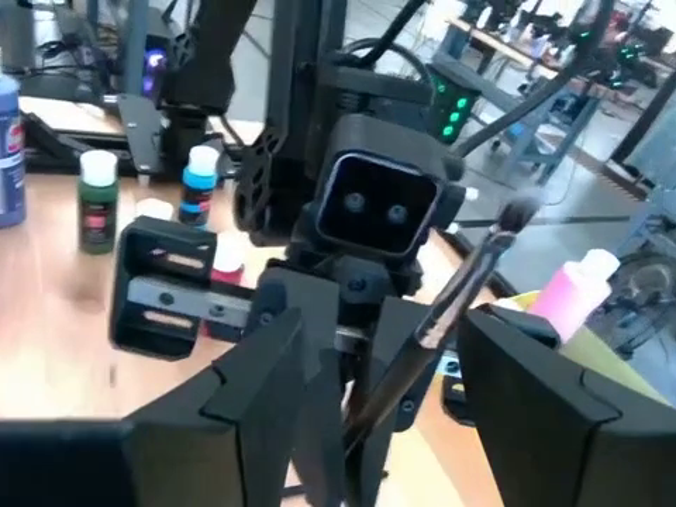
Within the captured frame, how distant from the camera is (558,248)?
2908mm

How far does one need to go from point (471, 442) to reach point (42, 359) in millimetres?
369

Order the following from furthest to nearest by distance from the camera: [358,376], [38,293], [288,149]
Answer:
[38,293] → [288,149] → [358,376]

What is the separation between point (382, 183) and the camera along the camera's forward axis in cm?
17.8

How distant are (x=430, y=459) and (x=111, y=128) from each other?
57.2 centimetres

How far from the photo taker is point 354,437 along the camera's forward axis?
0.128 meters

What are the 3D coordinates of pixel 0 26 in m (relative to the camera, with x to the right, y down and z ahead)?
(-1.753, -1.183, 2.374)

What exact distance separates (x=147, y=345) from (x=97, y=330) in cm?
23.5

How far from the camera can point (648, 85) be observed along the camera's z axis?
407.5 centimetres

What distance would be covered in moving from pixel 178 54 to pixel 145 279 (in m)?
0.404

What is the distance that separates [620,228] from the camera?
356.5 centimetres

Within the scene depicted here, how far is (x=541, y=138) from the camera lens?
142.12 inches

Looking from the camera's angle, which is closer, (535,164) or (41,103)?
(41,103)

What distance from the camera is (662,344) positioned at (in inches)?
93.17

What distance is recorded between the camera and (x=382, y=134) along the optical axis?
182 mm

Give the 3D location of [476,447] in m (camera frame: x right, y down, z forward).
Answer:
(0.128, 0.179, 0.420)

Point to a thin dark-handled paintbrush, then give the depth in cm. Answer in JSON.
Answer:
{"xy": [451, 304], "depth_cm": 8.9}

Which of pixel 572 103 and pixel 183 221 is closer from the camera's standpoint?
pixel 183 221
